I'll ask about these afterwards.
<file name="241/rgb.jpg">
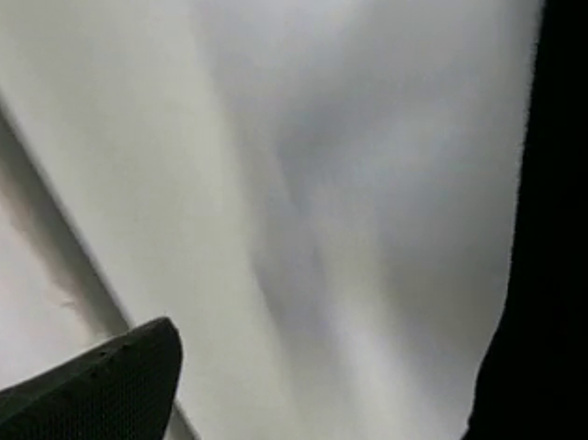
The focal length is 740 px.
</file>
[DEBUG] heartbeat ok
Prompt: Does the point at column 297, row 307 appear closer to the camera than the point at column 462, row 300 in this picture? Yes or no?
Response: no

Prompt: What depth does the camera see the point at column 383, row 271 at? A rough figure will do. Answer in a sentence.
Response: The camera's distance to the point at column 383, row 271 comes out to 7 in.

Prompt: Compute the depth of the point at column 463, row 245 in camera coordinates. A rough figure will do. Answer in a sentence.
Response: Relative to the camera, the point at column 463, row 245 sits at a depth of 6 in.

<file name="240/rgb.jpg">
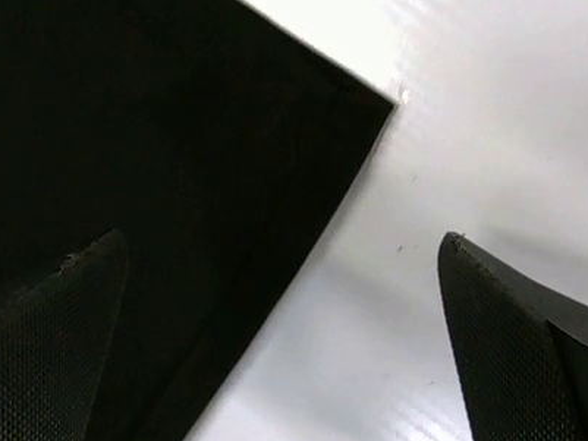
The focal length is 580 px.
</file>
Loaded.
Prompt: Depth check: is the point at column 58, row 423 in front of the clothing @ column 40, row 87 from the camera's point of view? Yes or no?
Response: yes

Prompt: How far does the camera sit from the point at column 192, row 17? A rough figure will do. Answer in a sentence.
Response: The point at column 192, row 17 sits 7 in from the camera.

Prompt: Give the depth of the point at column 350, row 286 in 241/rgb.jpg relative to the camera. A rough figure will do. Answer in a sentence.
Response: The point at column 350, row 286 in 241/rgb.jpg is at a depth of 7 in.

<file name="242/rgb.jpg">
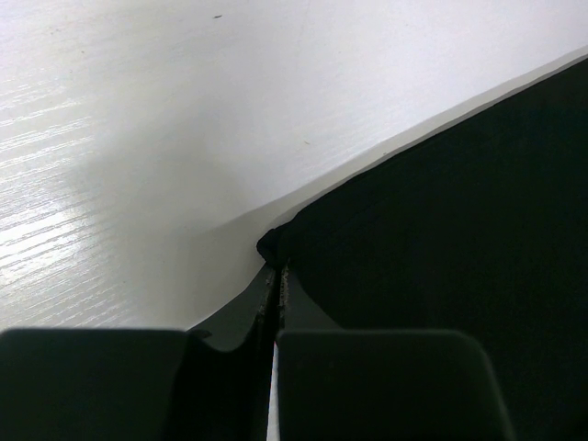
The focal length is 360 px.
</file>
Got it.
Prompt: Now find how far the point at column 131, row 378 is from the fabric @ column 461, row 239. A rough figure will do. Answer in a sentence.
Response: As the crow flies, the fabric @ column 461, row 239 to the point at column 131, row 378 is 7 in.

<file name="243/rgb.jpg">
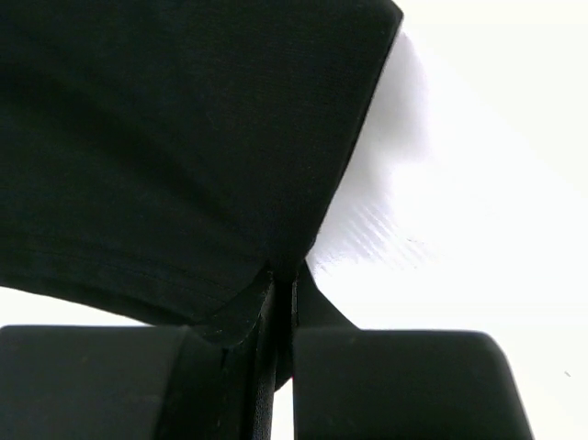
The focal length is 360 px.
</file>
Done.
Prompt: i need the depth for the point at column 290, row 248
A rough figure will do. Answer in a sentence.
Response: The scene depth at the point at column 290, row 248 is 6 in.

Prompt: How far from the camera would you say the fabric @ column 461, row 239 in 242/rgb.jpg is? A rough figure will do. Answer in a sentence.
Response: The photo places the fabric @ column 461, row 239 in 242/rgb.jpg at a depth of 7 in.

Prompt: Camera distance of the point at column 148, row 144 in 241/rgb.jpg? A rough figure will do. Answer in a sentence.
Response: The range from the camera to the point at column 148, row 144 in 241/rgb.jpg is 7 in.

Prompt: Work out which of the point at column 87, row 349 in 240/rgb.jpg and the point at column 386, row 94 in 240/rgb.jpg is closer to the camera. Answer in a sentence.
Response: Depth-wise, of the point at column 87, row 349 in 240/rgb.jpg and the point at column 386, row 94 in 240/rgb.jpg, the nearer is the point at column 87, row 349 in 240/rgb.jpg.

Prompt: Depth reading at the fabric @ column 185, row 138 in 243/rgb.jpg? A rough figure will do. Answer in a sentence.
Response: The fabric @ column 185, row 138 in 243/rgb.jpg appears at a camera distance of 6 in.

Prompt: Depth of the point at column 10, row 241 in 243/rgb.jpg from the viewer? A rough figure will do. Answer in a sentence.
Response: The point at column 10, row 241 in 243/rgb.jpg appears at a camera distance of 7 in.

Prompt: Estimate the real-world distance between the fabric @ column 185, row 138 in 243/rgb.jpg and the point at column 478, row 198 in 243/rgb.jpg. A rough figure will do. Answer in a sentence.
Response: The 3D distance between the fabric @ column 185, row 138 in 243/rgb.jpg and the point at column 478, row 198 in 243/rgb.jpg comes to 5 in.

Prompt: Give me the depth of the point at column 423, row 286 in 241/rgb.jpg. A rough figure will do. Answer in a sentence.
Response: The distance between the lens and the point at column 423, row 286 in 241/rgb.jpg is 6 in.

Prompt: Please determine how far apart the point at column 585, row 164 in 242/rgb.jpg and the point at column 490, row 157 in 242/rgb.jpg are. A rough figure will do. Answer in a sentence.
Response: The point at column 490, row 157 in 242/rgb.jpg lies at a distance from the point at column 585, row 164 in 242/rgb.jpg of about 3 in.

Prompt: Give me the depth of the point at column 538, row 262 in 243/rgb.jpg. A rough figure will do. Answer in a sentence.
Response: The camera's distance to the point at column 538, row 262 in 243/rgb.jpg comes out to 7 in.

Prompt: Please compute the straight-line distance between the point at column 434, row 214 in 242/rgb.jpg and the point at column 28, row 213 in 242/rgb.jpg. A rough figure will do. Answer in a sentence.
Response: The point at column 28, row 213 in 242/rgb.jpg lies at a distance from the point at column 434, row 214 in 242/rgb.jpg of about 6 in.

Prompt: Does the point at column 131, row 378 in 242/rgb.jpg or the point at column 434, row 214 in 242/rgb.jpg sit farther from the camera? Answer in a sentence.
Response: In terms of distance to the camera, between the point at column 131, row 378 in 242/rgb.jpg and the point at column 434, row 214 in 242/rgb.jpg the larger belongs to the point at column 434, row 214 in 242/rgb.jpg.

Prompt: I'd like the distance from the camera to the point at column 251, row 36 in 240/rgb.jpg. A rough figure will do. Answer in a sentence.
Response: The photo places the point at column 251, row 36 in 240/rgb.jpg at a depth of 7 in.

